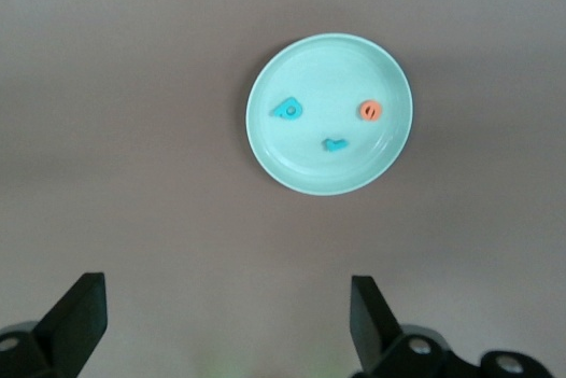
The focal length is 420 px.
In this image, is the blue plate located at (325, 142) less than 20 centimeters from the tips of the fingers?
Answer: nope
